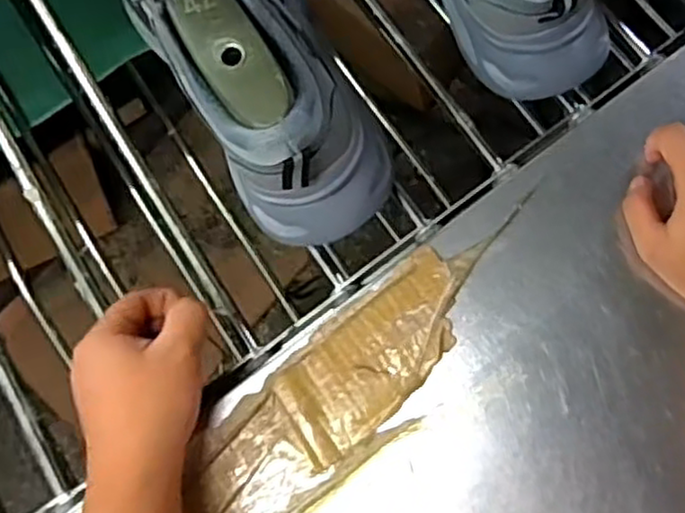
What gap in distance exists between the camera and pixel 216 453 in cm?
47.6

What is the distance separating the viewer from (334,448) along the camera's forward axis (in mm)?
461

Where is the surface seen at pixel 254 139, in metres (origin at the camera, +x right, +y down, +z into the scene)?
(-0.045, -0.066, 0.402)

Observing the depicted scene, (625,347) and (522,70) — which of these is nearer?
(625,347)

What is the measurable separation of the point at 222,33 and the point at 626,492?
354 mm

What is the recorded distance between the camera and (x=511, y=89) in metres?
0.487

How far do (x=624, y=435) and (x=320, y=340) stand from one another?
19.6 centimetres

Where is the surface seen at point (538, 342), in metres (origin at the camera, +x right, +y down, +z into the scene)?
(0.125, 0.054, 0.444)

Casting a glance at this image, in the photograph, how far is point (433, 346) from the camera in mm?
455

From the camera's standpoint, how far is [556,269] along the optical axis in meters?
0.447

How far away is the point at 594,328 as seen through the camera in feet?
1.434

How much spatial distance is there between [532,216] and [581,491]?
167 mm

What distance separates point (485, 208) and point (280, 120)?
0.498 ft

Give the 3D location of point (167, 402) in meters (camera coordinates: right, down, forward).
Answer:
(-0.091, 0.077, 0.445)

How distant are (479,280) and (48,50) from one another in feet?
2.439

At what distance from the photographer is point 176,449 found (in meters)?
0.444

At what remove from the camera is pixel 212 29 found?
0.407m

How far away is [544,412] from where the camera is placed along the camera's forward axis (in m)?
0.438

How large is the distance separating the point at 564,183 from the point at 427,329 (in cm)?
12.9
